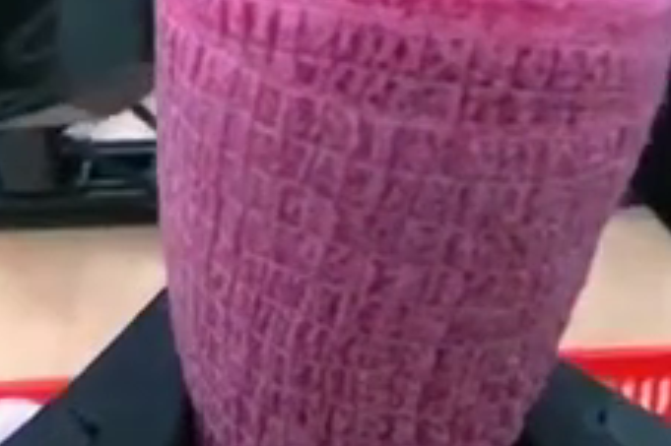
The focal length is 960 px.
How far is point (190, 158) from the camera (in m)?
0.066
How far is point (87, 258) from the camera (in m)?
0.516
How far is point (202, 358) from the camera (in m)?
0.071
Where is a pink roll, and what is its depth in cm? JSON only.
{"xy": [412, 87], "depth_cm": 5.6}
